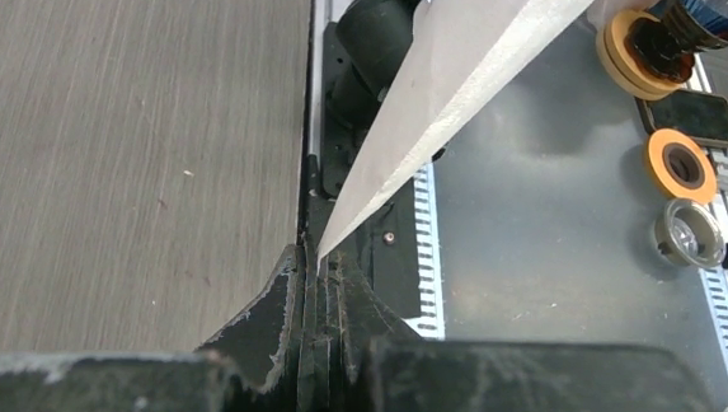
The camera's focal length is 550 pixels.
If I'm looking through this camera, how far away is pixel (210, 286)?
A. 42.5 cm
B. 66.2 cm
A

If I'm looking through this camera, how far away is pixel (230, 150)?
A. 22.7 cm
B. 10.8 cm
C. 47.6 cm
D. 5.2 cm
C

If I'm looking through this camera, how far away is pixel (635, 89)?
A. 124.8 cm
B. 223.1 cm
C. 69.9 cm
C

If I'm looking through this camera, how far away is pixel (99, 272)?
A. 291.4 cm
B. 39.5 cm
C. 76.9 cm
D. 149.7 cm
B

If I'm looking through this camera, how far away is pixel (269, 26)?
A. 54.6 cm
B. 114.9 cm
A

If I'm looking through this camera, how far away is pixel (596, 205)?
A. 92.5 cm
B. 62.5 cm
B

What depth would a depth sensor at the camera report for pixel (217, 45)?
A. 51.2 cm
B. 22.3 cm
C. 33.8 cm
A

